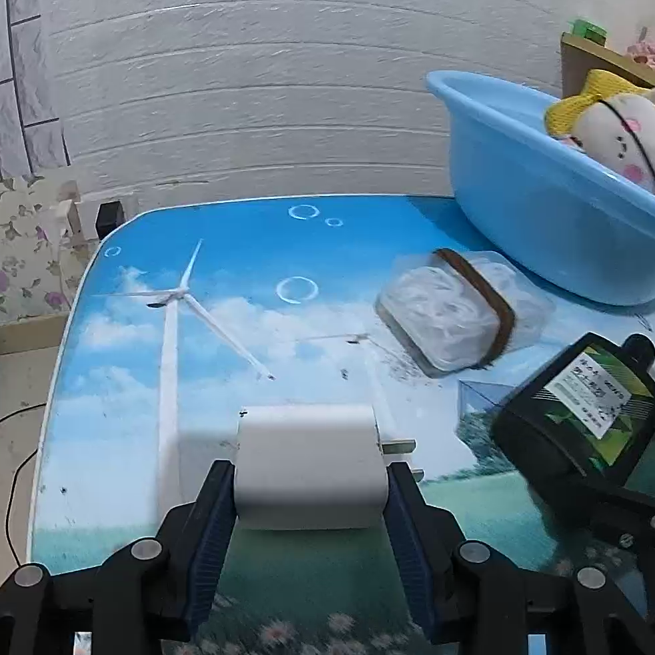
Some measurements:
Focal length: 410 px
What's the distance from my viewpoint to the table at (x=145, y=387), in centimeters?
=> The depth is 16.6 cm.
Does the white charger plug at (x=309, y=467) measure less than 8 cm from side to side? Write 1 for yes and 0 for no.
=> 1
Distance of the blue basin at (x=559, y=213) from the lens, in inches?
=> Somewhere near 7.0 in.
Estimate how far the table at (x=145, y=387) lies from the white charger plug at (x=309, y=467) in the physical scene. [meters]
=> Approximately 0.088 m.
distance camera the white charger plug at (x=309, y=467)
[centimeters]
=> Depth: 11.5 cm.
